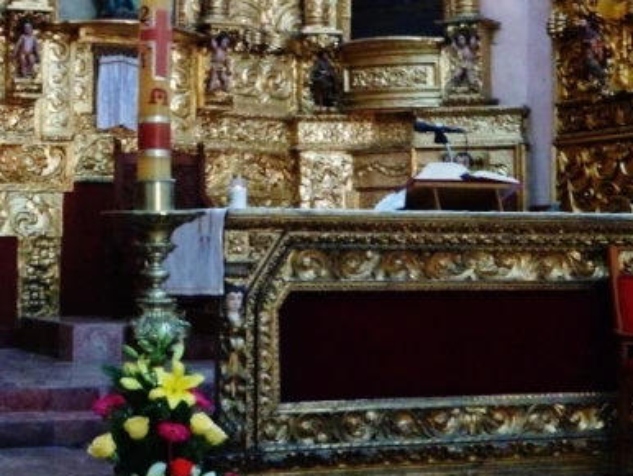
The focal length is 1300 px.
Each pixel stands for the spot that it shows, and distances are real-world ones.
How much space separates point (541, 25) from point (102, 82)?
336 cm

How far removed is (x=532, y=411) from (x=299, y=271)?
114 centimetres

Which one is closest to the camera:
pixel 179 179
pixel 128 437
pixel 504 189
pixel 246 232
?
pixel 128 437

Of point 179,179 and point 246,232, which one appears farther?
point 179,179

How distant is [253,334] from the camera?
4.79 metres

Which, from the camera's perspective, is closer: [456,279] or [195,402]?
[195,402]

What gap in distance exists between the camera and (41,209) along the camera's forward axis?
9.67 metres

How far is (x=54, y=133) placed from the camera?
9.71 m

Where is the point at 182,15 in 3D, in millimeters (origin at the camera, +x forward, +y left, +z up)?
(10225, 1059, 1764)

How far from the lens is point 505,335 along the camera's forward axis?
5.28 metres

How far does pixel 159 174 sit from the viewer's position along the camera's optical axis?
12.1 feet

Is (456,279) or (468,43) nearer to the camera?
(456,279)

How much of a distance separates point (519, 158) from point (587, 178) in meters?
0.84

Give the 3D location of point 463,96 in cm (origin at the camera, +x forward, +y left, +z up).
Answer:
(1013, -113, 110)

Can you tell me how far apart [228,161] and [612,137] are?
2997mm

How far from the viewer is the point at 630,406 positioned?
214 inches

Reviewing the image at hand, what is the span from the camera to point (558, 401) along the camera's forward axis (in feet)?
17.4

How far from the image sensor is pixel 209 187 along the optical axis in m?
10.1

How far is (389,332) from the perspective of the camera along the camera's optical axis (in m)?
5.08

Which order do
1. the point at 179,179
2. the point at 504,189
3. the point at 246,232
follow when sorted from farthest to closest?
1. the point at 179,179
2. the point at 504,189
3. the point at 246,232

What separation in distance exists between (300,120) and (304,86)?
38 centimetres

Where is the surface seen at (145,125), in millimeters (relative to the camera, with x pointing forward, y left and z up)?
(3644, 483, 316)

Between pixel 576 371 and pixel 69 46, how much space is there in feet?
18.6
